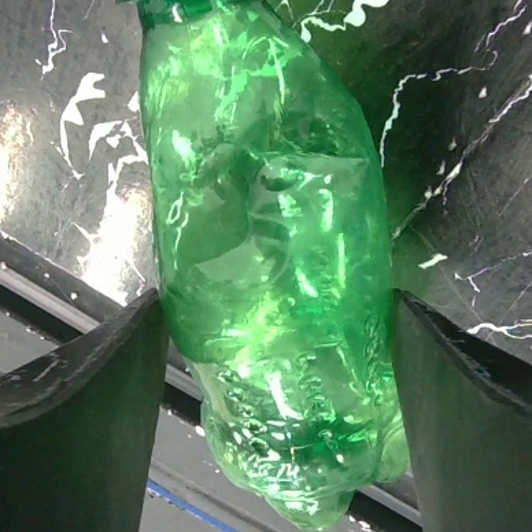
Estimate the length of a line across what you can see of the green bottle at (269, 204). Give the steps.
Real size ≈ 5.7 cm
Endpoints: (152, 225), (383, 185)
Apparent size = √((383 - 152)² + (225 - 185)²) = 234 px
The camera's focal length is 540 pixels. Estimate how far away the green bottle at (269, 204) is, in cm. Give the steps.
Distance from the camera = focal length · real size / apparent size = 540 · 5.7 / 234 = 13.2 cm
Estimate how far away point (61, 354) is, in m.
0.10
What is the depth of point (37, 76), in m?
0.17
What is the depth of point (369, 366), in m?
0.14
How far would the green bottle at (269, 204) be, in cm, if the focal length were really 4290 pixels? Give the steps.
Distance from the camera = focal length · real size / apparent size = 4290 · 5.7 / 234 = 104.5 cm
